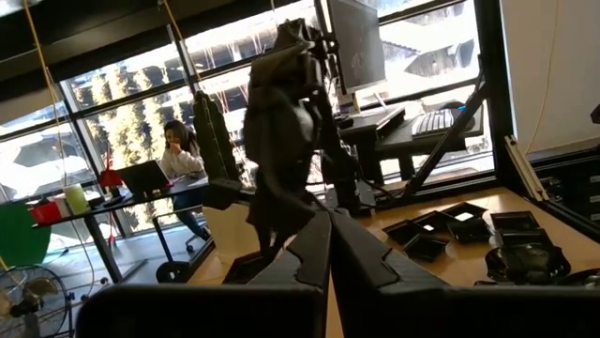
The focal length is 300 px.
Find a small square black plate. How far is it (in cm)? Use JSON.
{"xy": [426, 247], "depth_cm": 52.6}
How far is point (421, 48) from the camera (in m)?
3.09
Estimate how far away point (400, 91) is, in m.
3.22
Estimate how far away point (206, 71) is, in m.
3.33
